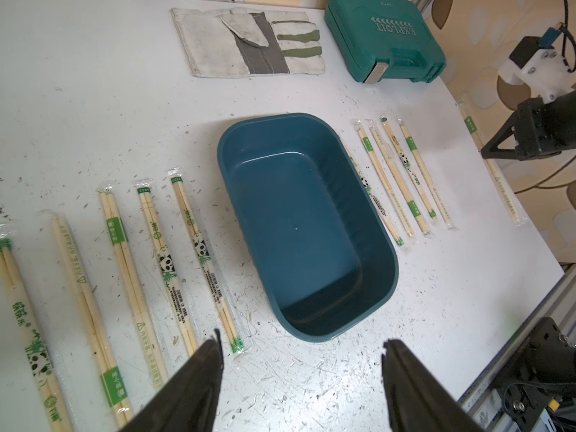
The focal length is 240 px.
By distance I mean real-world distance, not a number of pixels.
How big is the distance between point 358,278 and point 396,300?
7.0cm

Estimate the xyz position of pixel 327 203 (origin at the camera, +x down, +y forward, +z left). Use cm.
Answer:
(-1.7, 35.7, -6.0)

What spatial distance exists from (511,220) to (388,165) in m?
0.318

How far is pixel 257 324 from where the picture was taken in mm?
280

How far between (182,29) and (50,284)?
36.7 cm

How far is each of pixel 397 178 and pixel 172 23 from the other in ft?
1.448

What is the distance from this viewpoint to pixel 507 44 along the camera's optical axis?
530mm

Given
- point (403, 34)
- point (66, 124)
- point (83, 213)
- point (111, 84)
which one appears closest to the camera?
point (83, 213)

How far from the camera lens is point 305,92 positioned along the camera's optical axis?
0.428 metres

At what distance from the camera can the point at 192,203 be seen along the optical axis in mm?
307

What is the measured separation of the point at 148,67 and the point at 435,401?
446 millimetres

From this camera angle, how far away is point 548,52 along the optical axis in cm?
27.3

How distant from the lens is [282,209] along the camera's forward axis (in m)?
0.334

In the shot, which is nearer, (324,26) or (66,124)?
(66,124)

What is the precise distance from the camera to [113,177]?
0.959ft

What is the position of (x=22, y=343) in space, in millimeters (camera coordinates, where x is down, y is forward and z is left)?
(103, 226, 227)

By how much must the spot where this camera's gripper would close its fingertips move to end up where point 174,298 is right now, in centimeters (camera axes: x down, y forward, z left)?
(3.1, 16.8, 12.5)

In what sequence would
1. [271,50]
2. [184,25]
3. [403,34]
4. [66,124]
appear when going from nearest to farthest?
[66,124]
[184,25]
[271,50]
[403,34]

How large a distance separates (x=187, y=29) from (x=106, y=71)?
138 millimetres

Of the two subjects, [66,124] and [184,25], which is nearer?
[66,124]

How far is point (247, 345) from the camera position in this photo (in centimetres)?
27.0

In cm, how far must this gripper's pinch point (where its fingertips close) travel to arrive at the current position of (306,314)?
21.1

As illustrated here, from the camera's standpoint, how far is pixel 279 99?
0.406 meters

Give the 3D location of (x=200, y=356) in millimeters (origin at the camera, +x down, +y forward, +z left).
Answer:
(44, 84, 29)

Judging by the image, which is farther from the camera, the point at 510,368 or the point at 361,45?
the point at 361,45

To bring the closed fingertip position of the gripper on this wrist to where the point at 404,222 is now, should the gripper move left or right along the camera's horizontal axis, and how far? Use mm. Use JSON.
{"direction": "right", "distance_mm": 188}

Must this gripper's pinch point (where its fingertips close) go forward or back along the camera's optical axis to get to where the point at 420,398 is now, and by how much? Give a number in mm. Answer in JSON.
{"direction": "back", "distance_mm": 30}
